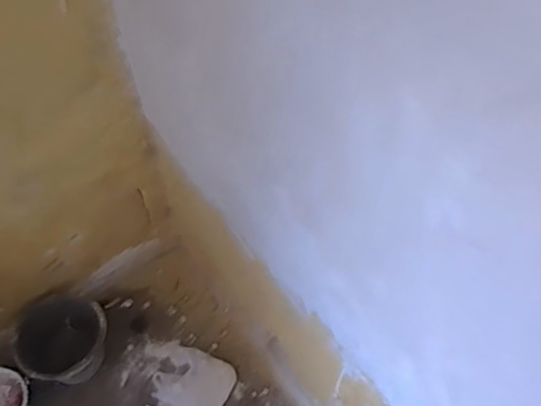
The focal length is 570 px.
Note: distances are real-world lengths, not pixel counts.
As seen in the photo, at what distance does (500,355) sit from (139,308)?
1260 mm

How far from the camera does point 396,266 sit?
744 millimetres

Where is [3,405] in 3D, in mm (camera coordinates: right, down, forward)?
(-720, 546, 1537)

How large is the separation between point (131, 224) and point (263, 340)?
49.5 centimetres

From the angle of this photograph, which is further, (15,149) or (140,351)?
(140,351)

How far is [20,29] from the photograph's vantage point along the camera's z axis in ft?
3.66

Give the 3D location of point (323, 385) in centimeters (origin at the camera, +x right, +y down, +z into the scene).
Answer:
(13.8, 47.5, 150.0)

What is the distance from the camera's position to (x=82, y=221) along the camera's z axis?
4.978 ft

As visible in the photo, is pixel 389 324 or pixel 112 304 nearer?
pixel 389 324

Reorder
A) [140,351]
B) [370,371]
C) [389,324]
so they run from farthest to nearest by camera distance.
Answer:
[140,351], [370,371], [389,324]

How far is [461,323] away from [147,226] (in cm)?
115.6

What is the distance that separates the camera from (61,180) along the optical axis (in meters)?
1.39

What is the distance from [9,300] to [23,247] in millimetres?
183

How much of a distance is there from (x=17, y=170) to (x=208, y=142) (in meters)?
0.49

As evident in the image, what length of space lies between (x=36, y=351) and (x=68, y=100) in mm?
709

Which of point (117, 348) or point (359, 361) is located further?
point (117, 348)

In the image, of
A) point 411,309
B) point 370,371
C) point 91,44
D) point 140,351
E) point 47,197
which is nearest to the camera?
point 411,309

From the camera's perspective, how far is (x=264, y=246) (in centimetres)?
115.2

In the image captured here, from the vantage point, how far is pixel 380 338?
902 millimetres

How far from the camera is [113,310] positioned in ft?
5.61

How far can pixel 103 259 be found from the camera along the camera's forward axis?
163.1 centimetres

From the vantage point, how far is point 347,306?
951 millimetres

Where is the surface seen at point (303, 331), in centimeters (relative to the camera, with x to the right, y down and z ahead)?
(8.6, 33.7, 151.3)
